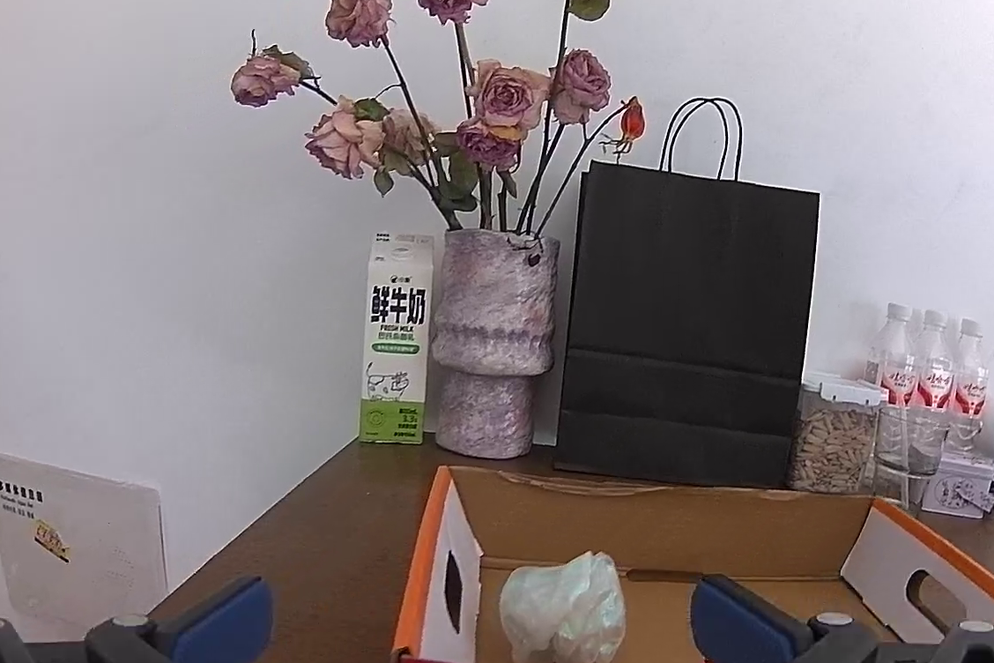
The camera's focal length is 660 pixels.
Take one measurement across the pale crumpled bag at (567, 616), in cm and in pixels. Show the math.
Actual size ≈ 6.5 cm
Edges: (503, 631), (625, 603)
Apparent size = √((625 − 503)² + (631 − 603)²) = 125 px
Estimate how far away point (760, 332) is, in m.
0.643
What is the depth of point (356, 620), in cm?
37.4
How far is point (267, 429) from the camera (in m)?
0.869
